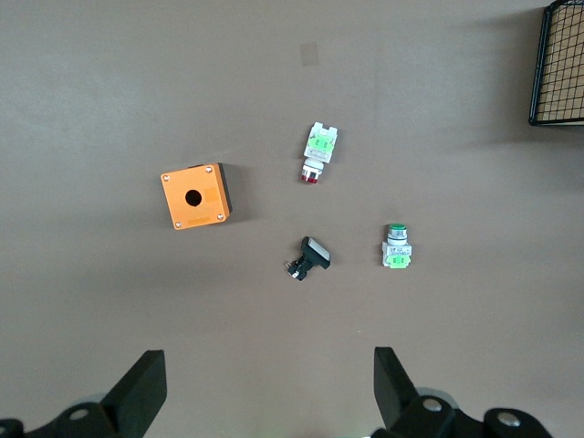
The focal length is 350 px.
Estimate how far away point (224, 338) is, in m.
0.582
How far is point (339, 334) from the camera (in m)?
0.585
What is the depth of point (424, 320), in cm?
58.2
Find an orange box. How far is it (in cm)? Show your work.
Location: (195, 191)
Opposite edges: (167, 203), (226, 190)
Apparent size = sqrt((226 - 167)**2 + (203 - 190)**2) = 60 px
Physical size ~ 8.0 cm
Distance from the camera = focal length * physical size / apparent size = 350 * 8.0 / 60 = 46.7 cm
